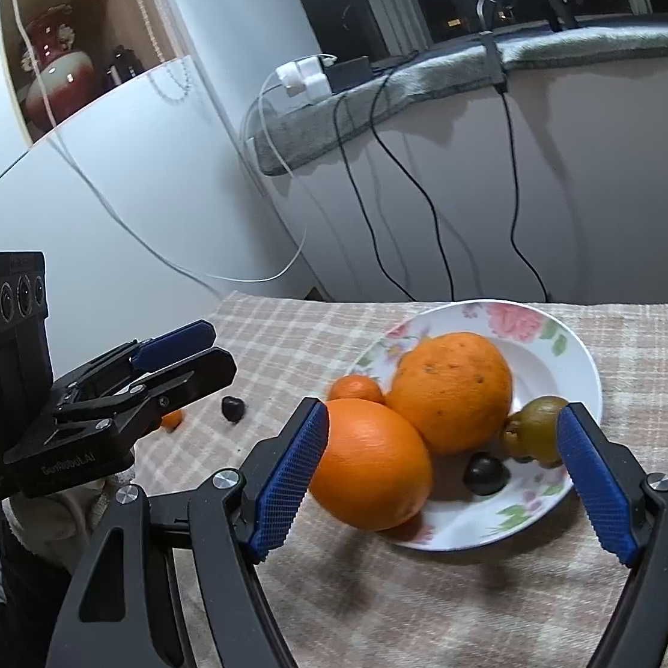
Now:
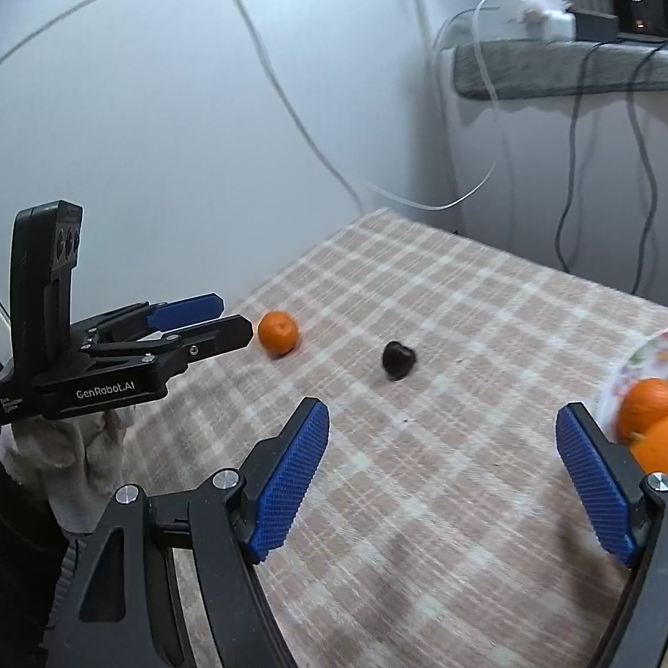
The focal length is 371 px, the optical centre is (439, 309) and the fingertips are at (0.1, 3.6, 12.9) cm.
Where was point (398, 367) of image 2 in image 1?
[233, 414]
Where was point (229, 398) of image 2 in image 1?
[147, 466]
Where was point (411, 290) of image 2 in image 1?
[245, 354]
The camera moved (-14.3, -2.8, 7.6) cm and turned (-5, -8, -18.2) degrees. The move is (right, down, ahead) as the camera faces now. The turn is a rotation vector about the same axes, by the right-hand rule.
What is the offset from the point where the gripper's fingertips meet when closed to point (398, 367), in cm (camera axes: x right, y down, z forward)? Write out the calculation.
Same point in image 1: (233, 414)
Lens distortion: too large to triangulate
Depth ≈ 26.3 cm
Right of the camera = (x - centre x) * depth / focal length = (398 - 439) * 26.3 / 371 = -2.9 cm
Down from the camera = (y - centre y) * depth / focal length = (367 - 309) * 26.3 / 371 = 4.1 cm
From the fingertips = (right, down, depth) - fingertips = (-2.9, 4.1, 26.3) - (0.1, 3.6, 12.9) = (-3.0, 0.5, 13.4) cm
Between the fingers? no
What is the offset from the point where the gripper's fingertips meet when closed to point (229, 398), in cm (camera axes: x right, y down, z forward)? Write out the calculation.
Same point in image 1: (147, 466)
Lens distortion: too large to triangulate
Depth ≈ 27.0 cm
Right of the camera ≈ -17.7 cm
Down from the camera ≈ 7.5 cm
From the fingertips = (right, down, depth) - fingertips = (-17.7, 7.5, 27.0) - (0.1, 3.6, 12.9) = (-17.8, 3.9, 14.1) cm
Between the fingers? no
